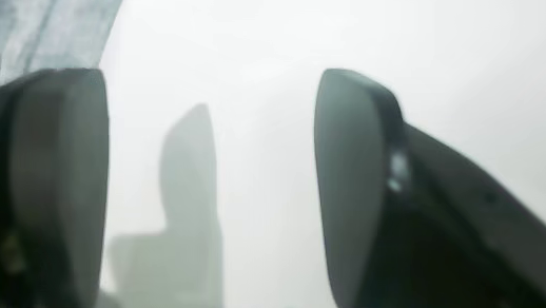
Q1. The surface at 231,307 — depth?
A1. 19.0 centimetres

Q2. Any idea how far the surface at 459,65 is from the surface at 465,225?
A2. 14.5 centimetres

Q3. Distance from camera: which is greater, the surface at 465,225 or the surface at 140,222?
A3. the surface at 140,222

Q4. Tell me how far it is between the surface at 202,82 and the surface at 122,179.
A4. 3.6 centimetres

